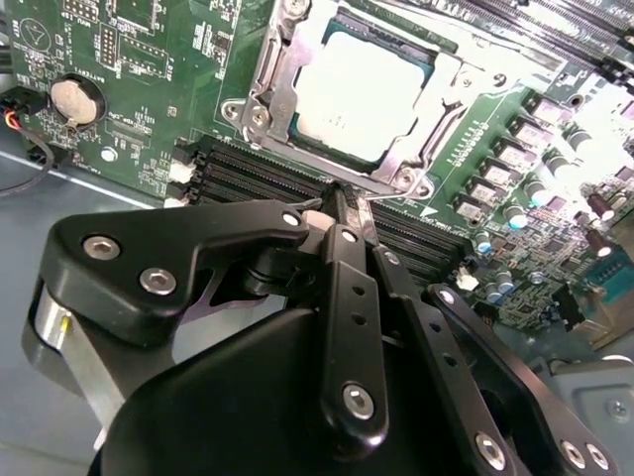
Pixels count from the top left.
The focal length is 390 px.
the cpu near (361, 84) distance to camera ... 0.15 meters.
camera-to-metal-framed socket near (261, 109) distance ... 0.16 meters.
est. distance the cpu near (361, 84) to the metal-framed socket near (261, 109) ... 0.04 meters.
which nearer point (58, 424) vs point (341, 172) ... Point (58, 424).
